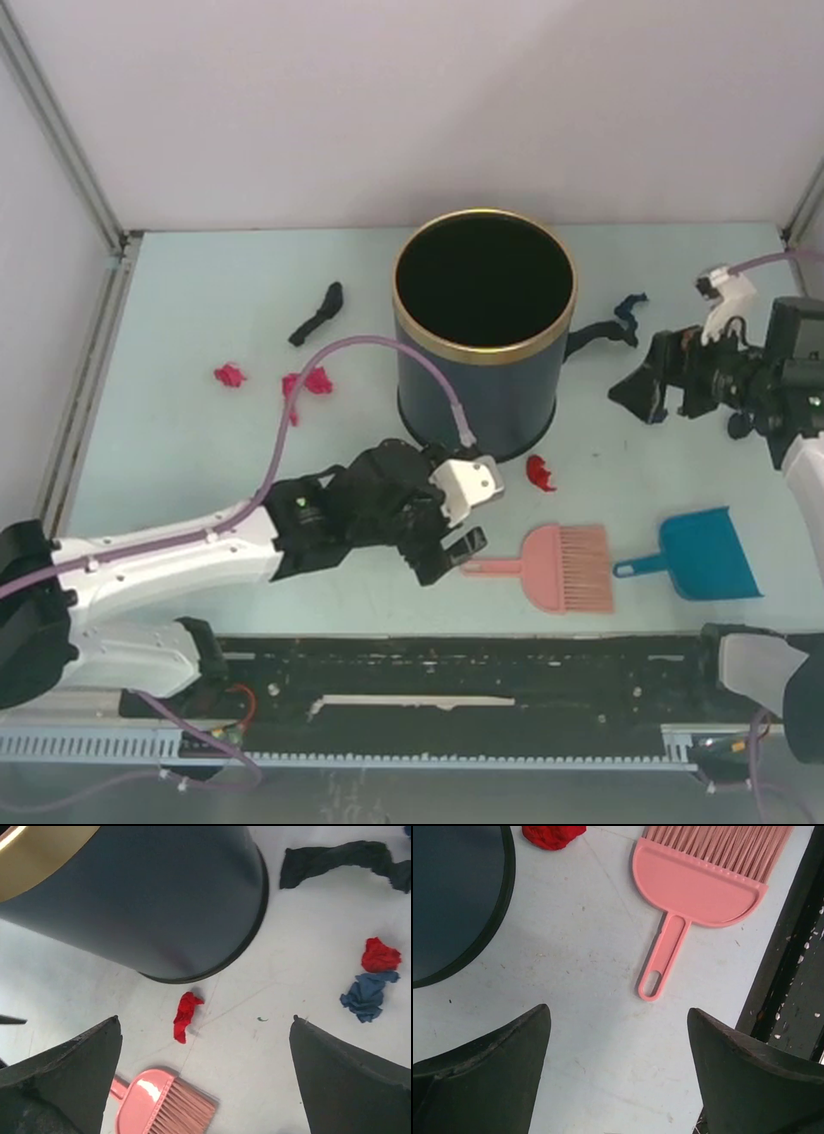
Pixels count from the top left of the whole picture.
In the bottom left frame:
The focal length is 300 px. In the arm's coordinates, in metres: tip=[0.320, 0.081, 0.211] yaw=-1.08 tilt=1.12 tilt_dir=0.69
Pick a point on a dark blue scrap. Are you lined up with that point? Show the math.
Dark blue scrap: at (366, 993)
Going straight down, the gripper lands at: (271, 1036)
Gap right in the image ≈ 0.099 m
Gap up in the image ≈ 0.040 m
Image right, in the arm's axes = (cos(yaw), sin(yaw)) = (cos(-1.08), sin(-1.08)) = (0.471, -0.882)
Image up, in the arm's axes = (-sin(yaw), cos(yaw)) = (0.882, 0.471)
Move = gap right · image right + gap up · image up = 0.099 · (0.471, -0.882) + 0.040 · (0.882, 0.471) = (0.082, -0.068) m
Goal = tip + move = (0.320, 0.081) + (0.082, -0.068) = (0.402, 0.013) m
Distance to move = √(0.082² + (-0.068)²) = 0.107 m
Lined up (within 0.02 m)? 0.107 ≥ 0.02, so no
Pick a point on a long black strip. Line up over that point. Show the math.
Long black strip: at (339, 856)
Going straight down, the gripper lands at: (271, 1036)
Gap right in the image ≈ 0.085 m
Gap up in the image ≈ 0.189 m
Image right, in the arm's axes = (cos(yaw), sin(yaw)) = (cos(-1.08), sin(-1.08)) = (0.471, -0.882)
Image up, in the arm's axes = (-sin(yaw), cos(yaw)) = (0.882, 0.471)
Move = gap right · image right + gap up · image up = 0.085 · (0.471, -0.882) + 0.189 · (0.882, 0.471) = (0.207, 0.014) m
Goal = tip + move = (0.320, 0.081) + (0.207, 0.014) = (0.527, 0.095) m
Distance to move = √(0.207² + 0.014²) = 0.207 m
Lined up before moving (within 0.02 m)? 0.207 ≥ 0.02, so no
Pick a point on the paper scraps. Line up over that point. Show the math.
Paper scraps: at (380, 954)
Going straight down, the gripper lands at: (271, 1036)
Gap right in the image ≈ 0.114 m
Gap up in the image ≈ 0.078 m
Image right, in the arm's axes = (cos(yaw), sin(yaw)) = (cos(-1.08), sin(-1.08)) = (0.471, -0.882)
Image up, in the arm's axes = (-sin(yaw), cos(yaw)) = (0.882, 0.471)
Move = gap right · image right + gap up · image up = 0.114 · (0.471, -0.882) + 0.078 · (0.882, 0.471) = (0.122, -0.064) m
Goal = tip + move = (0.320, 0.081) + (0.122, -0.064) = (0.442, 0.017) m
Distance to move = √(0.122² + (-0.064)²) = 0.138 m
Lined up before moving (within 0.02 m)? 0.138 ≥ 0.02, so no
